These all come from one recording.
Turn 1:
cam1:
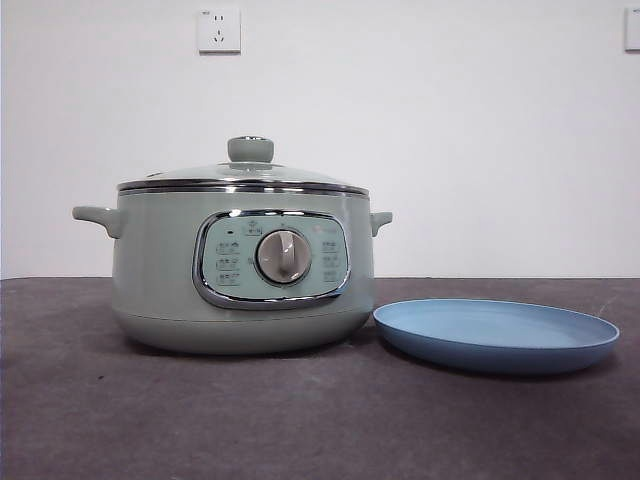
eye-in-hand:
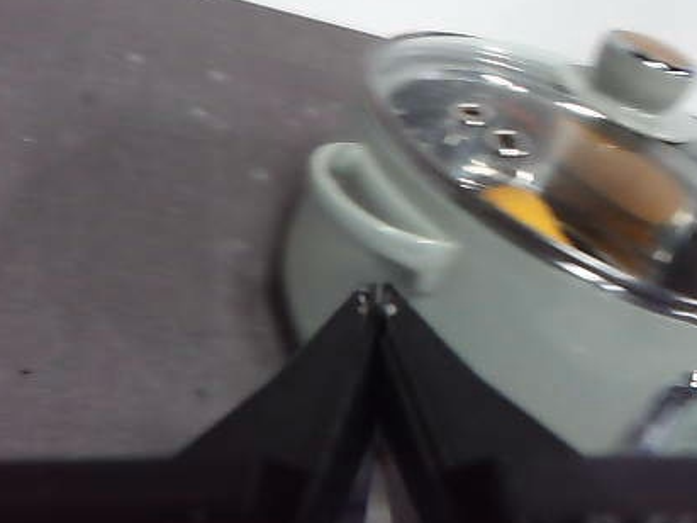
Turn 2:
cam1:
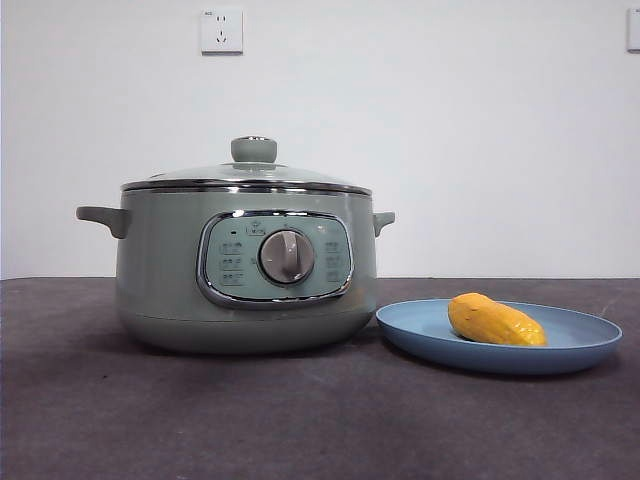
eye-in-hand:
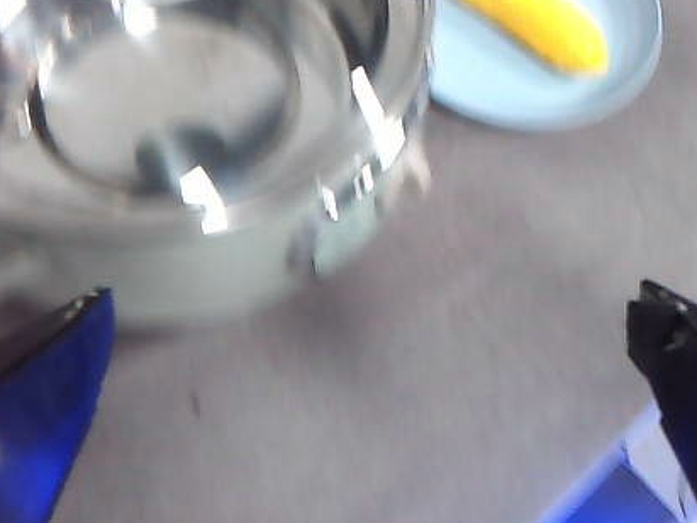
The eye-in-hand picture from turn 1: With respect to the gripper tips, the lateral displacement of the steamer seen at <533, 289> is 2.2 inches to the right.
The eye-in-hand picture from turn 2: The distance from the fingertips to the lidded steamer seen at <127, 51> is 13.1 inches.
